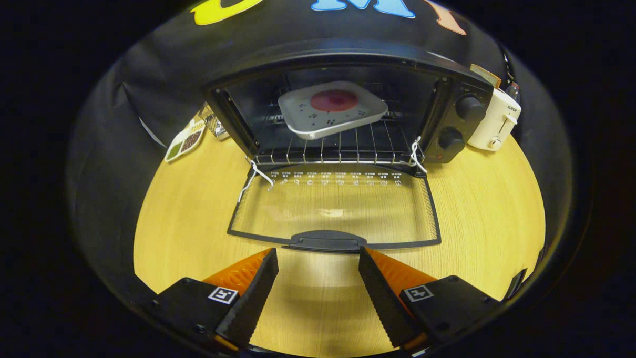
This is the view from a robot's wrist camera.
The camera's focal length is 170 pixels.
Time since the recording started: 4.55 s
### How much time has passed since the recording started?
4.55 s have passed since the recording started.

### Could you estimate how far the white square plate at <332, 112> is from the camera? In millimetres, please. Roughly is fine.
The camera sees the white square plate at <332, 112> at a depth of 242 mm.

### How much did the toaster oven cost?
I can't tell the toaster oven's price from the photo.

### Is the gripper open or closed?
The gripper is open, with a gap between its two fingers.

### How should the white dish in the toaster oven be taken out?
Grip it firmly by its edge and slide it out slowly, keeping it level so it doesn't tip.

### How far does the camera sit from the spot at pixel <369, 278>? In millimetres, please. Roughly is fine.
Along the camera's viewing axis, the spot at pixel <369, 278> is 104 mm out.

